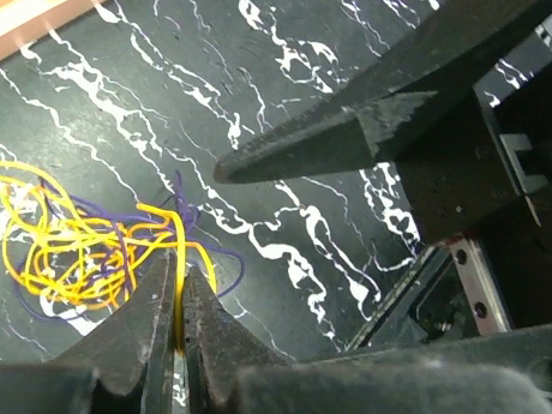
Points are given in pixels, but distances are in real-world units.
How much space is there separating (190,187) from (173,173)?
18mm

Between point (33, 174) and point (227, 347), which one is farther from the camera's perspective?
point (33, 174)

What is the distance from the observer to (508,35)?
0.156 metres

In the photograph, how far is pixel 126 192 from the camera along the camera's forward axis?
1.262 feet

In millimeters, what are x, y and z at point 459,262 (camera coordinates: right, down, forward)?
(67, 21, 209)

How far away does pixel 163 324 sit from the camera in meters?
0.094

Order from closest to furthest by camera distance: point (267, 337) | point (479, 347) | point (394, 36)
point (479, 347) → point (267, 337) → point (394, 36)

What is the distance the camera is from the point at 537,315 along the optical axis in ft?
0.594

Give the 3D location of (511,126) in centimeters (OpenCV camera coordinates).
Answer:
(7.7, -2.7, 18.8)

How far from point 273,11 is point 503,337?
0.380 meters

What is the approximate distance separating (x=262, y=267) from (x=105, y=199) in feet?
0.455

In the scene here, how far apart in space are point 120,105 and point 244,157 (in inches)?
9.43

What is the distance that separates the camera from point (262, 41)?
450 mm

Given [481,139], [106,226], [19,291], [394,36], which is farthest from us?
[394,36]

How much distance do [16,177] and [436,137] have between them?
286 mm

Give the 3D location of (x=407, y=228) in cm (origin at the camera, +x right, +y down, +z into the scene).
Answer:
(11.6, 1.9, 49.7)

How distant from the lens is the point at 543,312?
0.586 ft

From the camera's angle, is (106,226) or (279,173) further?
(106,226)

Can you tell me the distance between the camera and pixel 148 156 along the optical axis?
39.5cm

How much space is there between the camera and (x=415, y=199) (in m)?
0.215

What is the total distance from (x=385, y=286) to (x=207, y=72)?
0.242 m

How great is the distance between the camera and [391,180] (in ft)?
1.623

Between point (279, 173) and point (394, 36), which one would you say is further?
point (394, 36)
